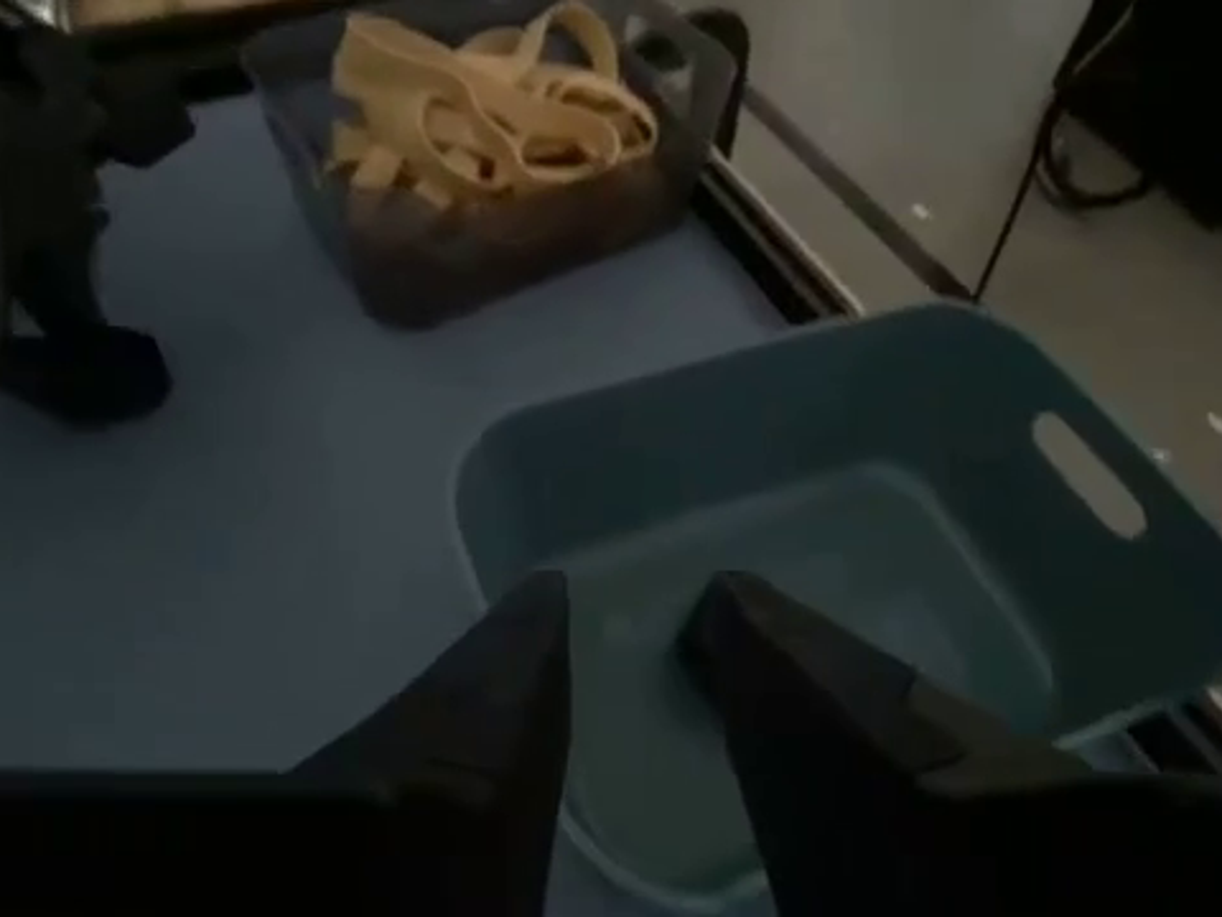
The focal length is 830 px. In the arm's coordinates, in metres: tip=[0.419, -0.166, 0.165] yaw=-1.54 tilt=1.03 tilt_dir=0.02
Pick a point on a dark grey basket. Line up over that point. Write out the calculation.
Dark grey basket: at (428, 263)
Spot straight below the gripper: (597, 882)
Gap right in the picture ~ -0.072 m
Gap up in the picture ~ 0.246 m
Picture right, in the arm's axes = (cos(yaw), sin(yaw)) = (cos(-1.54), sin(-1.54)) = (0.031, -1.000)
Picture up, in the arm's axes = (-sin(yaw), cos(yaw)) = (1.000, 0.031)
Move = gap right * picture right + gap up * picture up = -0.072 * (0.031, -1.000) + 0.246 * (1.000, 0.031) = (0.244, 0.080) m
Goal = tip + move = (0.419, -0.166) + (0.244, 0.080) = (0.663, -0.086) m
Length of the move = sqrt(0.244**2 + 0.080**2) = 0.257 m
Already lined up (within 0.02 m)? 0.257 >= 0.02, so no
